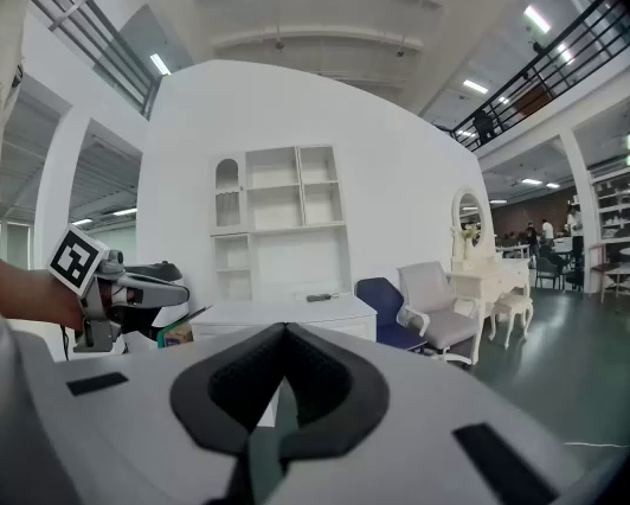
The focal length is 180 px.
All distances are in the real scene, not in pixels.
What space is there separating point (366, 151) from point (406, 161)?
0.43 meters

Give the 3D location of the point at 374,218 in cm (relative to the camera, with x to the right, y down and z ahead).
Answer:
(52.7, -28.9, 153.3)

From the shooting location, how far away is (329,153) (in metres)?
1.33

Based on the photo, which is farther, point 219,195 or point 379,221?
point 379,221

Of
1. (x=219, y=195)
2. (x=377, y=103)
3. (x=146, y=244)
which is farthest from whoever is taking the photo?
(x=377, y=103)

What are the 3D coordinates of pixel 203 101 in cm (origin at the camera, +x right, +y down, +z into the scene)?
(-120.1, -169.1, 134.9)

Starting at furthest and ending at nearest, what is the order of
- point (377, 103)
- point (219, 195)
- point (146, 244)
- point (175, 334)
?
point (377, 103), point (146, 244), point (219, 195), point (175, 334)

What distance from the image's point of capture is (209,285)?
1.37 meters

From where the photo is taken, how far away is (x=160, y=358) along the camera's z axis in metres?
0.06

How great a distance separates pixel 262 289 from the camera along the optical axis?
142.9 centimetres

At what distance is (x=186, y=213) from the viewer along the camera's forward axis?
1.34 meters

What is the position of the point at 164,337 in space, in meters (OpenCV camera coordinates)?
(-0.826, 0.503, 0.752)

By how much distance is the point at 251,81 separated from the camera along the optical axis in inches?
55.53

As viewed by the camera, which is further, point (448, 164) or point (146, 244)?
point (448, 164)

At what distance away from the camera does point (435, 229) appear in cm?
161.2

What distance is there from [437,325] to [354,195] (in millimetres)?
1232

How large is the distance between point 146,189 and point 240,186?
4.004 feet

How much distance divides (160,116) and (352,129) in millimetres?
2242

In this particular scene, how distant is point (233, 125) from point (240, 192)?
89.3cm

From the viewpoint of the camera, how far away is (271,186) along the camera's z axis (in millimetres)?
1199

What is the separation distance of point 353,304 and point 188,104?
8.492 ft

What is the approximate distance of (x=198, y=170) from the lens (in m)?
1.35

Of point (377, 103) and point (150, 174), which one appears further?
point (377, 103)
